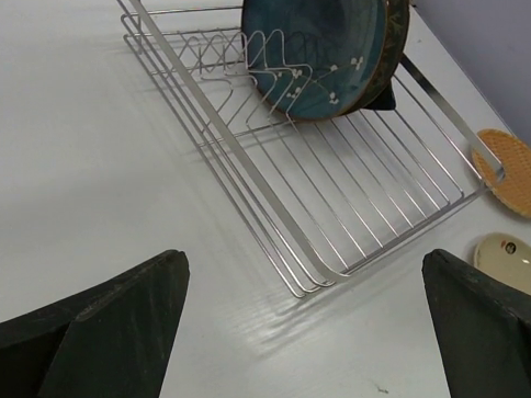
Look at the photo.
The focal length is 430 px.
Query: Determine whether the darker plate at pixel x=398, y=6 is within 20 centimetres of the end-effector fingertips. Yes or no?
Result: no
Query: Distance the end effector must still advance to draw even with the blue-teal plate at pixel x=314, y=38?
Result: approximately 38.2 centimetres
